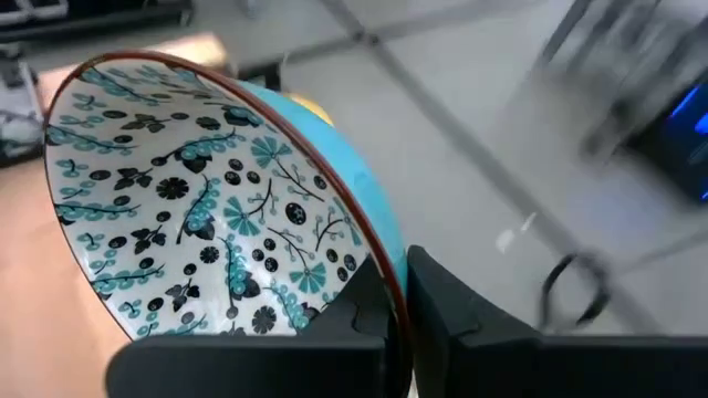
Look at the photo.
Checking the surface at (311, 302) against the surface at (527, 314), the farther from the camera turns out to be the surface at (527, 314).
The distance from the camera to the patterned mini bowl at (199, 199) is 16.2 cm.
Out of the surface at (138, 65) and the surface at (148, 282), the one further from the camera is the surface at (148, 282).
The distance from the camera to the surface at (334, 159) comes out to 8.5 cm.
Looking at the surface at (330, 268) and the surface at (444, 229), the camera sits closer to the surface at (330, 268).
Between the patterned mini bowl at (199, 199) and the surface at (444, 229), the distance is 130.7 cm.
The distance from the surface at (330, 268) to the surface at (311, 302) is 1.9 cm.
